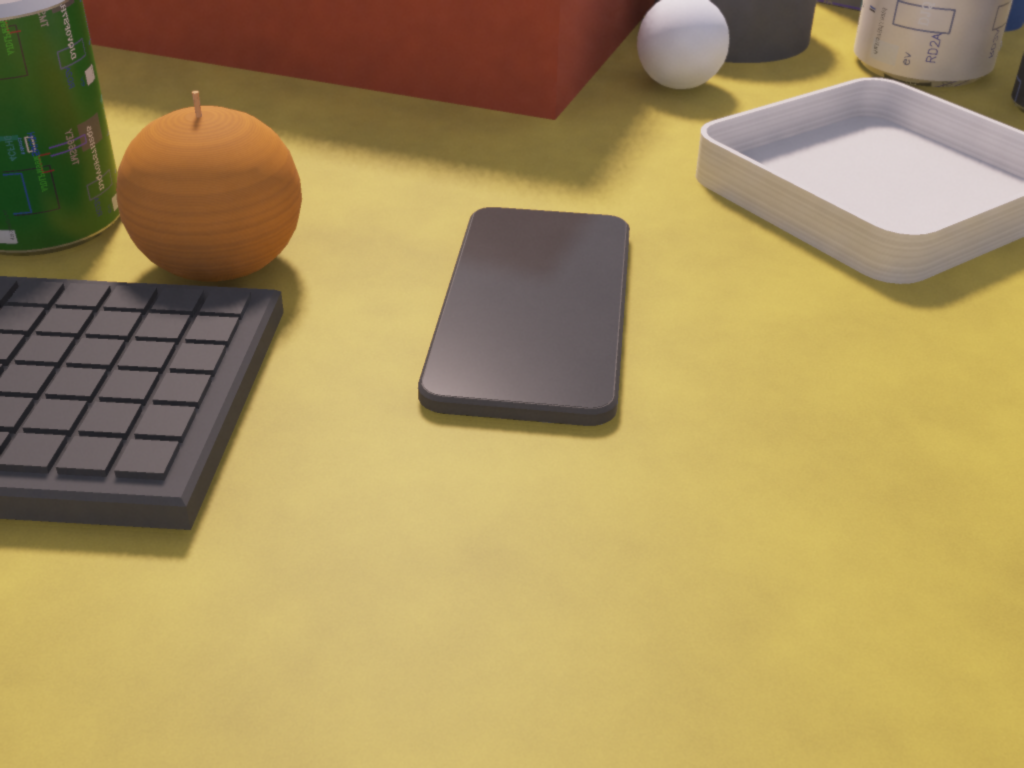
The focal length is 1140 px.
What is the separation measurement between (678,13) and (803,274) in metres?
0.215

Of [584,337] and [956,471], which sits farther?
[584,337]

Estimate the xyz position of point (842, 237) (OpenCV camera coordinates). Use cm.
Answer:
(14.8, -6.6, 50.9)

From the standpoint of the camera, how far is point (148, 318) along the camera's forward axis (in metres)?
0.435

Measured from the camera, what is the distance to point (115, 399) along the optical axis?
395mm

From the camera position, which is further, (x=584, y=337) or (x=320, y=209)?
(x=320, y=209)

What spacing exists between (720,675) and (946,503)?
0.375 ft

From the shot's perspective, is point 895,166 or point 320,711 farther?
point 895,166

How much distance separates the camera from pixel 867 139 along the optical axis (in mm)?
617

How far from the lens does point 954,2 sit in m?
0.653

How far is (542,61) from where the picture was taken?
621 millimetres

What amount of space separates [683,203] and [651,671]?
294 mm

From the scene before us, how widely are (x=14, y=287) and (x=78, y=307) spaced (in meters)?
0.034

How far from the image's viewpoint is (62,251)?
0.509 metres

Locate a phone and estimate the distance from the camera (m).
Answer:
(531, 319), 0.455 m

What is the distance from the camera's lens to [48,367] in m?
0.408

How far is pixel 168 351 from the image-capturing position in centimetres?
41.7

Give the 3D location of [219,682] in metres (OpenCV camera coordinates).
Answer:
(-0.082, 0.083, 0.317)
